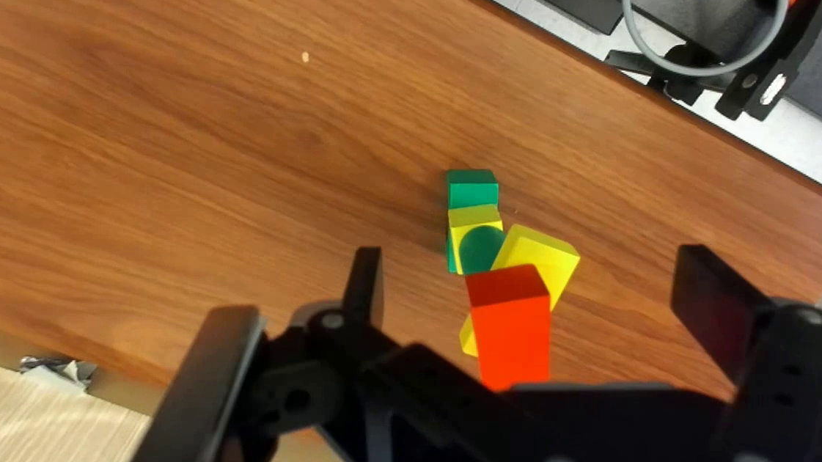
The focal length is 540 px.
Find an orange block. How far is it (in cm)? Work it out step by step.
Pixel: (509, 300)
Opposite edges: (474, 333), (550, 321)
Size in the image = √((550 - 474)² + (333 - 321)²) = 77 px
Real size ≈ 2.9 cm
Distance = focal length · real size / size in the image = 540 · 2.9 / 77 = 20.3 cm
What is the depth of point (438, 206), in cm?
35.8
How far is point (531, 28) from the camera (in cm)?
32.4
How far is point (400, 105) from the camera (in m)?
0.34
